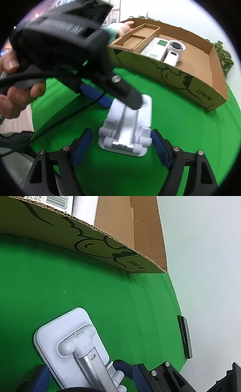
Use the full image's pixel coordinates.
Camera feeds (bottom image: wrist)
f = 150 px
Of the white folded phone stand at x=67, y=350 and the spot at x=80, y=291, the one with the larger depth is the spot at x=80, y=291.
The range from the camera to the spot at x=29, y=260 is 140 mm.
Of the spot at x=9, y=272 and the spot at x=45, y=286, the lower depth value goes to the spot at x=9, y=272.
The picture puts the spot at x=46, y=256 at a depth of 160 mm.
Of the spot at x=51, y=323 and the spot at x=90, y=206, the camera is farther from the spot at x=90, y=206.
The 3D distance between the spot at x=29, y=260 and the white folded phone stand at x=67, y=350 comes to 101 mm.
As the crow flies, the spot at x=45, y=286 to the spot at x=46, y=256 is 38 mm.
